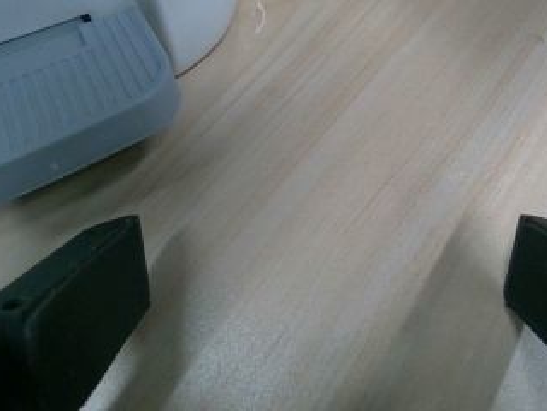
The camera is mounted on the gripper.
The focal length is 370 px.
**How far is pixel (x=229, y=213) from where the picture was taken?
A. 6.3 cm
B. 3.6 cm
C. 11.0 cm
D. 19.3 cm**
C. 11.0 cm

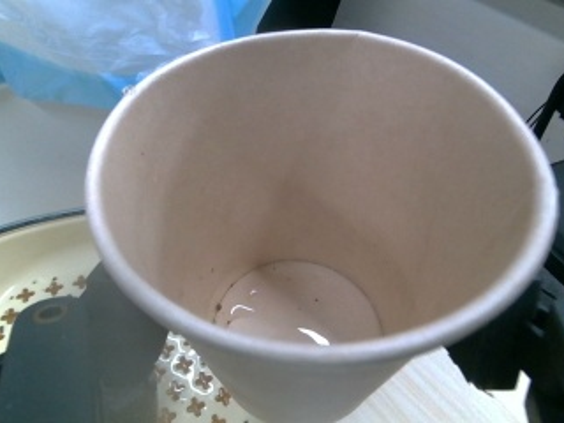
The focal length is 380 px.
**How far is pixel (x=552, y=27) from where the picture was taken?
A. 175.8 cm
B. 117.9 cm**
B. 117.9 cm

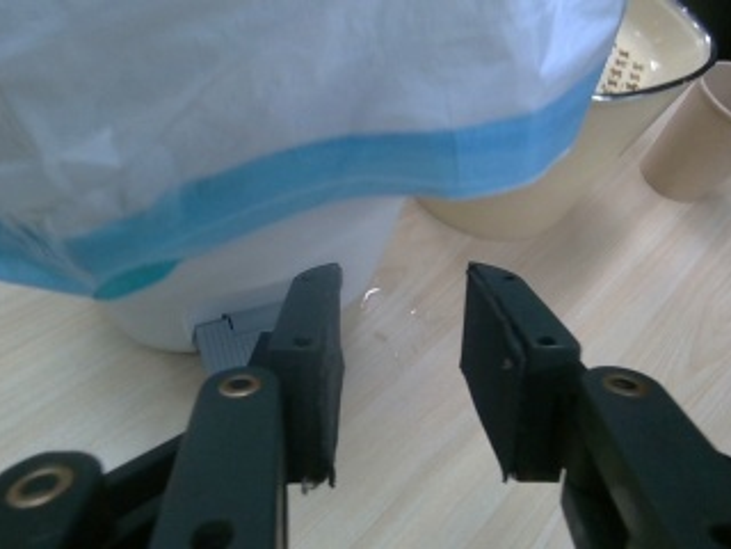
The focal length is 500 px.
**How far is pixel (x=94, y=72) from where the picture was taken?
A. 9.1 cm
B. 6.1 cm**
A. 9.1 cm

